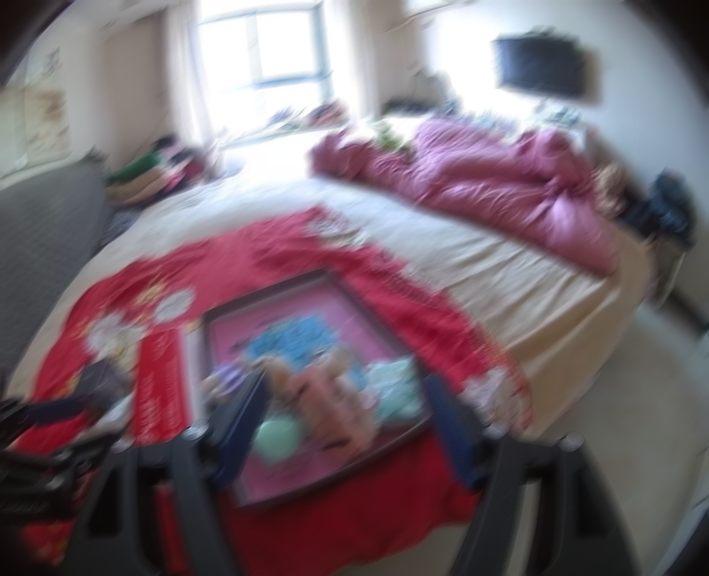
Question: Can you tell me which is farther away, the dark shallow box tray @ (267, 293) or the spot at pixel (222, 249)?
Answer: spot at pixel (222, 249)

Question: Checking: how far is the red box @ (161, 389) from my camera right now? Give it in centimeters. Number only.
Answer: 21.2

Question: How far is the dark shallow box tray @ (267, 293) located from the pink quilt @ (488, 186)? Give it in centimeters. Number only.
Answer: 60.0

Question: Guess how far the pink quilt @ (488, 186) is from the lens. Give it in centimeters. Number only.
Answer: 60.2

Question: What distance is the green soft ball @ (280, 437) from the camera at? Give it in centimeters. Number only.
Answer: 21.7

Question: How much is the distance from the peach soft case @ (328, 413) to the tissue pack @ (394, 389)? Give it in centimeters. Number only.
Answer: 6.9

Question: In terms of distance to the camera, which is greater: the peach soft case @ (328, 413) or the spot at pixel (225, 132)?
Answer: spot at pixel (225, 132)

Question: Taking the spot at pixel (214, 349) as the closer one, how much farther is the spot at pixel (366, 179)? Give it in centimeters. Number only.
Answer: 59.2

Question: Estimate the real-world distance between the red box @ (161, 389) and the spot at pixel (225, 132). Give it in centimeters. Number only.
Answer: 342.3

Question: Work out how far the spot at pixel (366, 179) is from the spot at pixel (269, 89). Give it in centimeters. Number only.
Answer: 301.5

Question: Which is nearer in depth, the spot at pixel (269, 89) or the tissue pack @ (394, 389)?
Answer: tissue pack @ (394, 389)

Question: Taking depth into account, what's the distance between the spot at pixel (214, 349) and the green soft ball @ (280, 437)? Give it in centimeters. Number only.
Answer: 20.1

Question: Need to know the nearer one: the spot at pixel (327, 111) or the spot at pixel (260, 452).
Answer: spot at pixel (260, 452)

